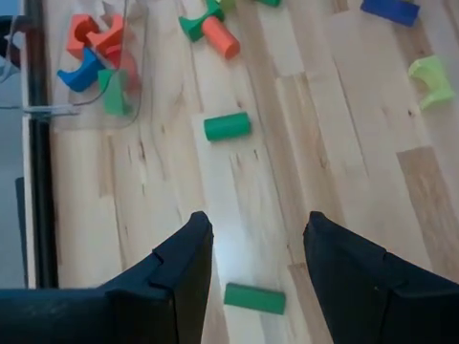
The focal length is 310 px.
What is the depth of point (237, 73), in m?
0.460
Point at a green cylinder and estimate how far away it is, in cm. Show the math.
Location: (227, 127)
Edge pixels: (204, 131), (249, 122)
Size in the image = √((249 − 204)² + (131 − 122)²) = 46 px
True size ≈ 6.2 cm
Distance from the camera = focal length × true size / size in the image = 310 × 6.2 / 46 = 41.8 cm
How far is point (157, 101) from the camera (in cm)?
46.9
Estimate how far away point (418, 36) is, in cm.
43.4
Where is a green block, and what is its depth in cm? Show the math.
Location: (251, 297)
Edge pixels: (224, 292), (284, 304)
Size in the image = √((284 − 224)² + (304 − 292)²) = 61 px
True size ≈ 7.4 cm
Distance from the camera = focal length × true size / size in the image = 310 × 7.4 / 61 = 37.6 cm
